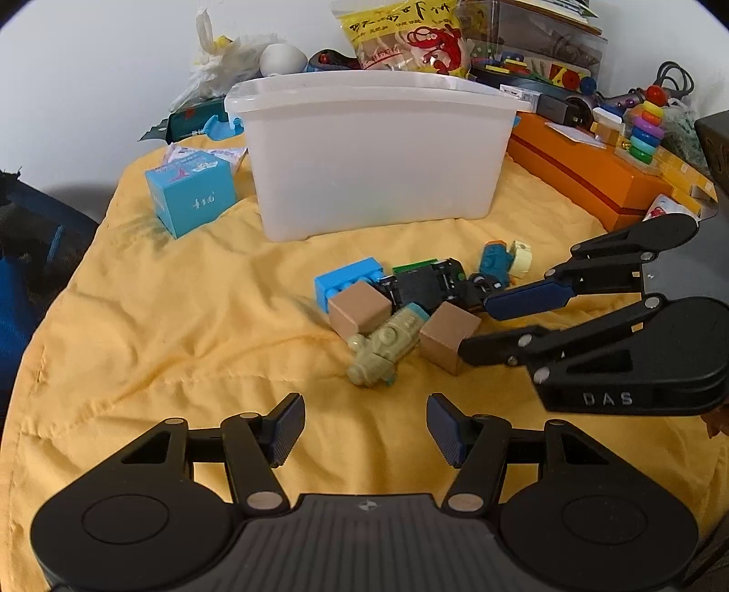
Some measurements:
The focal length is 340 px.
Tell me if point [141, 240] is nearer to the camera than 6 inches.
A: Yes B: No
B
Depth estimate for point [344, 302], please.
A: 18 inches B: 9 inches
B
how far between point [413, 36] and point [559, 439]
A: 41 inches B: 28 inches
B
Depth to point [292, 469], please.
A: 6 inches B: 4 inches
A
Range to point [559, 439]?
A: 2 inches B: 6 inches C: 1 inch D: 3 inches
D
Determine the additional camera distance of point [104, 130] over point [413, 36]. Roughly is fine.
3 inches
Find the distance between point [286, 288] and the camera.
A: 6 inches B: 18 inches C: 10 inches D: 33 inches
C
